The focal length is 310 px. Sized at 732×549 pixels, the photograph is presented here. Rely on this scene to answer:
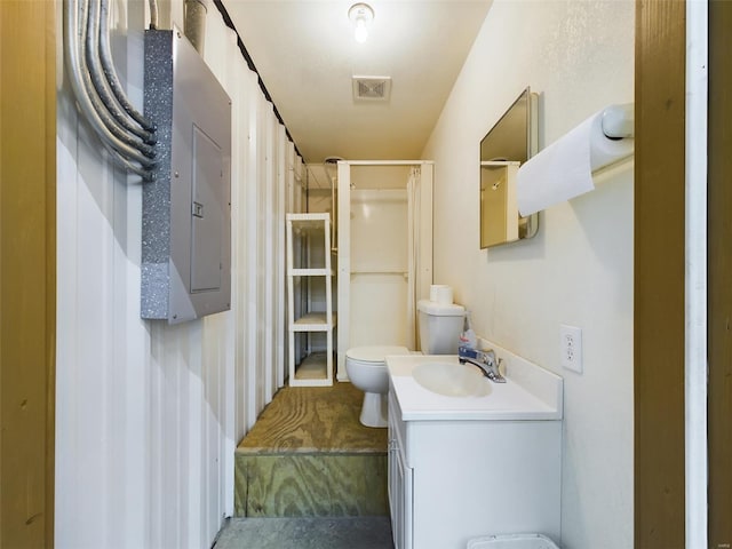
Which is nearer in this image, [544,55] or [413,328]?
[544,55]

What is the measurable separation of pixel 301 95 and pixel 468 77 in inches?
43.4

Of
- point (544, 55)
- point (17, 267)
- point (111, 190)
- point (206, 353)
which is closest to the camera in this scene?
point (17, 267)

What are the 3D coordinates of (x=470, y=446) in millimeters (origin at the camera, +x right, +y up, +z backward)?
(318, -522, -927)

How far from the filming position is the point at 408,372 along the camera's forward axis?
1.34m

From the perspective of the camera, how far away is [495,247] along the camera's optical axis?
4.55 feet

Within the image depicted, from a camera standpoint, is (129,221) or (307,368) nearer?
(129,221)

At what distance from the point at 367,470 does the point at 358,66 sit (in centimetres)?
224

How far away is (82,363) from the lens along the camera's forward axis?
72cm

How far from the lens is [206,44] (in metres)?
1.27

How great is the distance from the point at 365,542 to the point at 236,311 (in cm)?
125

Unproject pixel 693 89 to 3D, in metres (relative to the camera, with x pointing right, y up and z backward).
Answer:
(0.44, 0.25, -0.41)

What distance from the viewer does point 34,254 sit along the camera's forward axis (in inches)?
20.1

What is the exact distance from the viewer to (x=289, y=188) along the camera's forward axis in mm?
2750

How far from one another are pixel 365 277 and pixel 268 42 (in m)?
1.91

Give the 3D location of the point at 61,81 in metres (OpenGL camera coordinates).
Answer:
(-0.65, 0.41, -0.65)

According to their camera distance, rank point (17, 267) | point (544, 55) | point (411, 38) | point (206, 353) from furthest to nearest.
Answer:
point (411, 38) > point (206, 353) > point (544, 55) > point (17, 267)

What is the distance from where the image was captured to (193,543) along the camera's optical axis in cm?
119

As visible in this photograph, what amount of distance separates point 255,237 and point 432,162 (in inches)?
63.5

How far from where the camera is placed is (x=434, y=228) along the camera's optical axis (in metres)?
2.62

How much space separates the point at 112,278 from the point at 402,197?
2.49 m

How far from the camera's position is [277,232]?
7.91ft

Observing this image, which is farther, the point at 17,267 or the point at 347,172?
the point at 347,172
